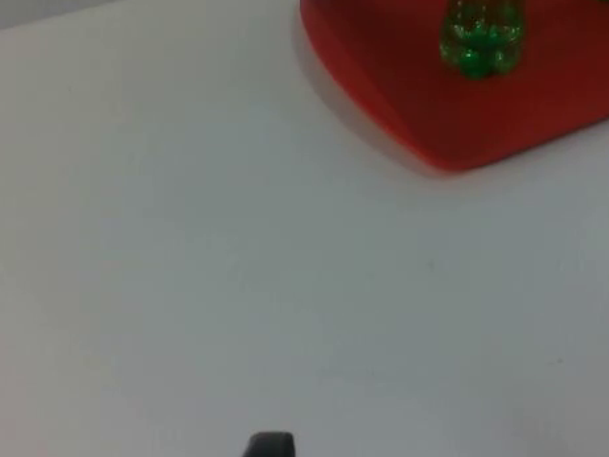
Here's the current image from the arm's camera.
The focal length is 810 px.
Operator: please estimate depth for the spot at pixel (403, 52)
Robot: The z-distance from the camera to the spot at pixel (403, 52) is 649 mm.
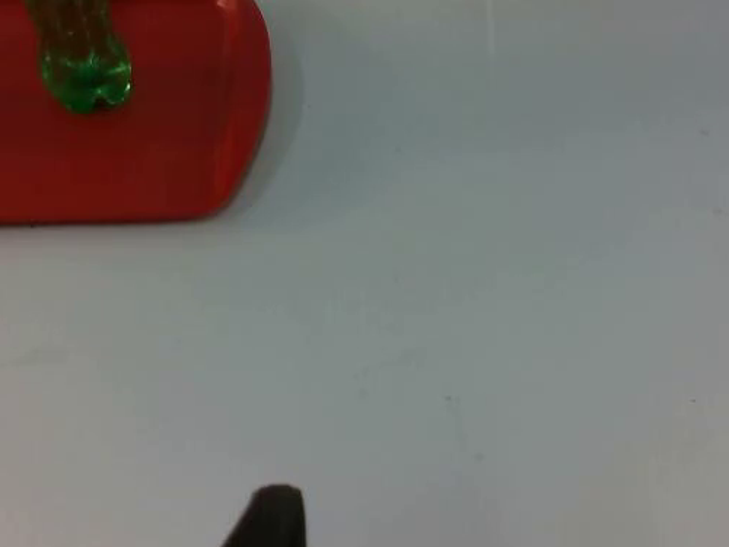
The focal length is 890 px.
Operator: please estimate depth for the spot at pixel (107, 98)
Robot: The z-distance from the camera to the spot at pixel (107, 98) is 609 mm.
